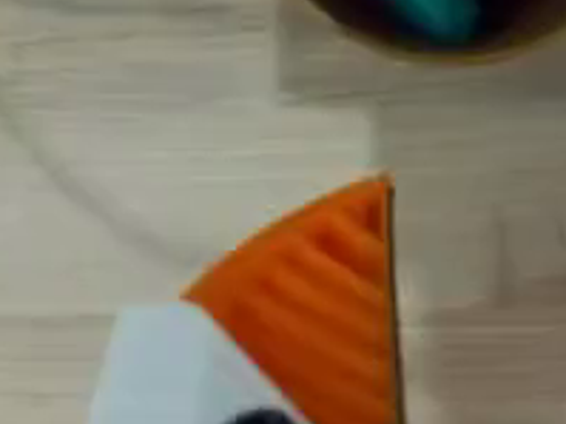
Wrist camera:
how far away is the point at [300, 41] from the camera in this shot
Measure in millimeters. 425 millimeters.
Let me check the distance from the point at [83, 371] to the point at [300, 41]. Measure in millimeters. Close to 177 millimeters.
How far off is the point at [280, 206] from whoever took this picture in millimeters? It's roughly 444 millimeters from the lens.
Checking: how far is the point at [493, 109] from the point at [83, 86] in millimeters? They're about 170 millimeters apart.
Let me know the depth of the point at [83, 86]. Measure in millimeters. Roughly 439 millimeters from the viewpoint.
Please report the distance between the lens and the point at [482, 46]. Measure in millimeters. Roughly 335 millimeters from the viewpoint.
